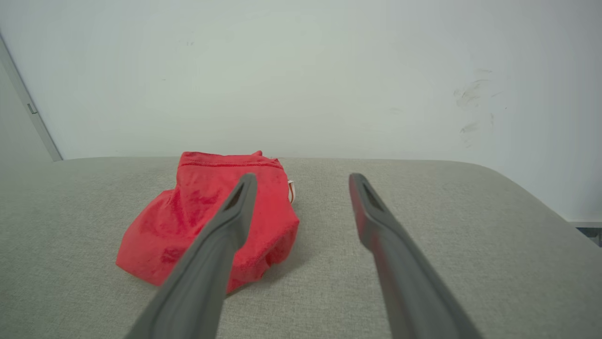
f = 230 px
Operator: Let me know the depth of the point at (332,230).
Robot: ~28.8 cm
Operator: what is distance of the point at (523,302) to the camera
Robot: ~20.4 cm
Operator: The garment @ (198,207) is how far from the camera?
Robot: ~24.4 cm
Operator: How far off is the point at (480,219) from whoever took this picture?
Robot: ~30.7 cm
